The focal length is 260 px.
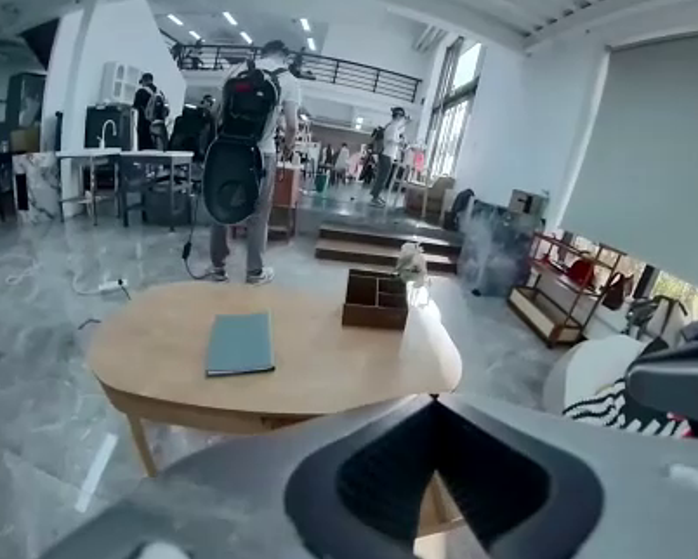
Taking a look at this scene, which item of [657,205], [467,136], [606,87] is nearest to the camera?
[657,205]

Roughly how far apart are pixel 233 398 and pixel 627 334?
1901mm

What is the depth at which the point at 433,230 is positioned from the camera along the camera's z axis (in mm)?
2949

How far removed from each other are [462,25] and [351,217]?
8.070 feet

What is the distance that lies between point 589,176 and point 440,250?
166.1 cm

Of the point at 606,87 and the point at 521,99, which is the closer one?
the point at 606,87

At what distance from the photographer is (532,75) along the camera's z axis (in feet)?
6.084

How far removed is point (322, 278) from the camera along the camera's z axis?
2.049 m

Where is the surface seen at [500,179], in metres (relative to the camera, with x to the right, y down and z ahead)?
(1.673, -1.151, 2.480)

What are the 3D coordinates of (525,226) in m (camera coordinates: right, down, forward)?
(1.391, -0.426, 1.742)

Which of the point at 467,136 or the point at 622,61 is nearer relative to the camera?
the point at 622,61

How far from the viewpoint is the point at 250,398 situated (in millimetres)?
513

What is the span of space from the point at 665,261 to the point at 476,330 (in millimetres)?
1360

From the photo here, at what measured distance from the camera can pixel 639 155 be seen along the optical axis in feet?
3.124

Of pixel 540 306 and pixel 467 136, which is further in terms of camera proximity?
pixel 467 136

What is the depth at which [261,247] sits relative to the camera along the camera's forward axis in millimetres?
1759

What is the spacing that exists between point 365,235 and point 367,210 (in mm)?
811

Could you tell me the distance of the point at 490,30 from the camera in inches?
70.92

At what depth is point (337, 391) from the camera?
0.548 metres

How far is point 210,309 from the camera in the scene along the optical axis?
2.504 ft

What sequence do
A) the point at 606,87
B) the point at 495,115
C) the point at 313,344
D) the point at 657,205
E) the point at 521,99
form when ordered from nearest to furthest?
the point at 313,344 → the point at 657,205 → the point at 606,87 → the point at 521,99 → the point at 495,115

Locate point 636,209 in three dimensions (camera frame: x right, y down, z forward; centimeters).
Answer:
(188.7, -46.9, 103.1)

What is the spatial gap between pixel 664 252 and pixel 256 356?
7.036 ft
